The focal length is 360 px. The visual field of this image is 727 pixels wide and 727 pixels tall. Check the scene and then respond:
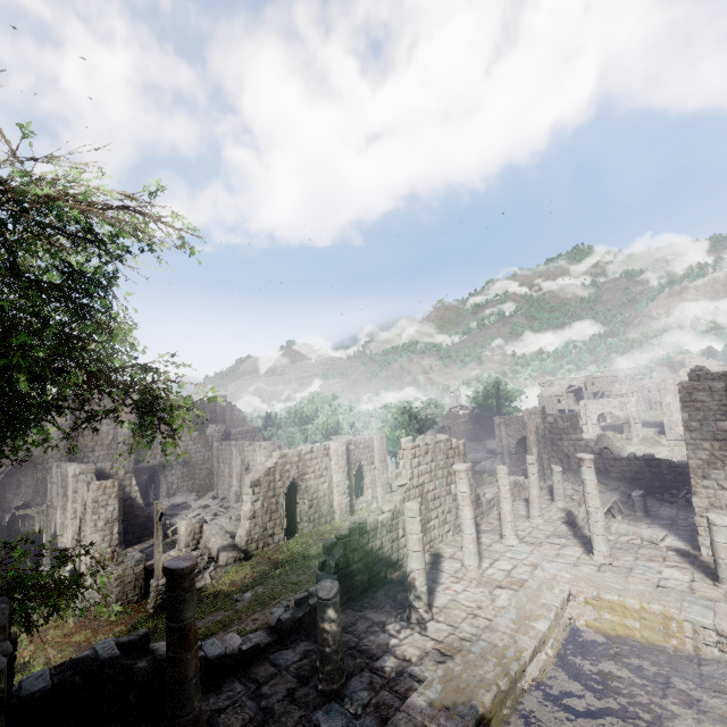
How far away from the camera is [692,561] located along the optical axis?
1334 centimetres

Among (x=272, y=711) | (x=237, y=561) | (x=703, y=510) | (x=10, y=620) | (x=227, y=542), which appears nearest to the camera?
(x=10, y=620)

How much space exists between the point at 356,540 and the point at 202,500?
26580 millimetres

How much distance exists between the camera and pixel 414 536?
11250 millimetres

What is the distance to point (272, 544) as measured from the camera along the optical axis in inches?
923

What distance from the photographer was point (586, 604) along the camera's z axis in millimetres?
11352

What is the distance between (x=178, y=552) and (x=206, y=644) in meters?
17.2

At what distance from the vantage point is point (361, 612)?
11711 mm

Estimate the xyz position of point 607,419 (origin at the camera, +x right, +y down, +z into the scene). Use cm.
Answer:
(4558, 1052, 6800)

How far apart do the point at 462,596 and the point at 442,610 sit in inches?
41.9

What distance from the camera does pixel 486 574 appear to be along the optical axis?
1356cm

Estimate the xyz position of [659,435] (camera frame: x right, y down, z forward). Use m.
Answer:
(43.27, 10.55, 53.16)

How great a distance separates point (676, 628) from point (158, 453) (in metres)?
40.4

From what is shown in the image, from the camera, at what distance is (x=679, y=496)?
2000 centimetres

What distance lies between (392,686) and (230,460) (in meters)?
34.5

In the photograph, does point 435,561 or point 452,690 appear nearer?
point 452,690

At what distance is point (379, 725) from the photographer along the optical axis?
7.55 meters

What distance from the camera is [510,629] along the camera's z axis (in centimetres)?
991

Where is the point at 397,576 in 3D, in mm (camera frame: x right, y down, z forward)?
(1283, 8153, 13914)

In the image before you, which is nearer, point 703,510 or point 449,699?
point 449,699

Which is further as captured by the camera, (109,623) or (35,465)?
(35,465)

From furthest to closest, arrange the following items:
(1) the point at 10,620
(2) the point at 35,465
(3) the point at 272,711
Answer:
(2) the point at 35,465
(3) the point at 272,711
(1) the point at 10,620

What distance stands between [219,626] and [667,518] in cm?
2126
